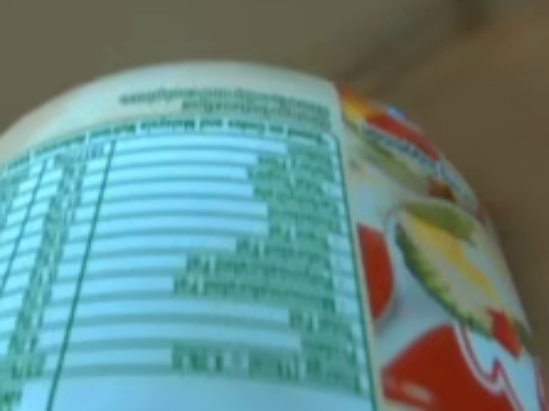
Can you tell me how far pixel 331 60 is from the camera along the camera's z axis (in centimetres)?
33.9

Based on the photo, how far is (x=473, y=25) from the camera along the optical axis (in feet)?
1.08

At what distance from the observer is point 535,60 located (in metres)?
0.32

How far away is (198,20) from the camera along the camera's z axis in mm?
306

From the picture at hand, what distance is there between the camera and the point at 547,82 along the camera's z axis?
31.1cm

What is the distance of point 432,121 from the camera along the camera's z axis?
1.038ft

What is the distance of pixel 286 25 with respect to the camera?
0.32 m

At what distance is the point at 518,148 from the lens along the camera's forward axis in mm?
304

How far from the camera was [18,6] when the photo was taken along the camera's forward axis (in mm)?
278
